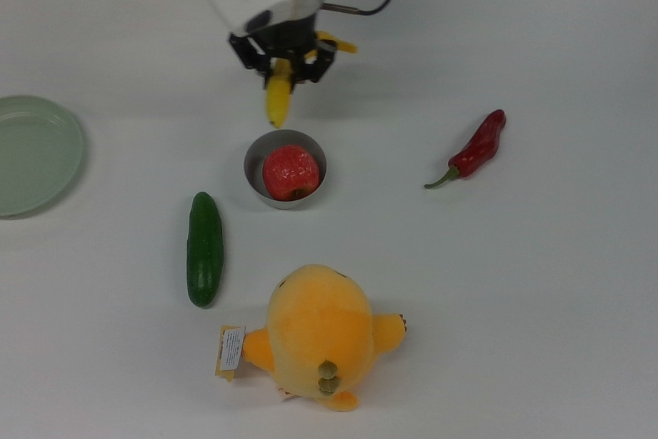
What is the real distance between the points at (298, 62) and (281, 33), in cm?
8.3
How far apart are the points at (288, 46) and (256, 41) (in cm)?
6.0
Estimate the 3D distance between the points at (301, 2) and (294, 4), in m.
0.007
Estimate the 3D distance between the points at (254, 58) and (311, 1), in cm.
16.8
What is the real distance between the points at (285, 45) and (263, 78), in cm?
11.1
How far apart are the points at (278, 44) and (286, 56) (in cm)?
5.9
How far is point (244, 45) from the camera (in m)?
0.800
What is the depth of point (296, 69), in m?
0.805
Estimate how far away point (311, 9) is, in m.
0.688
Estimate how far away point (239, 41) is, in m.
0.787
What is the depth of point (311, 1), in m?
0.675
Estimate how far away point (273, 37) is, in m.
0.729
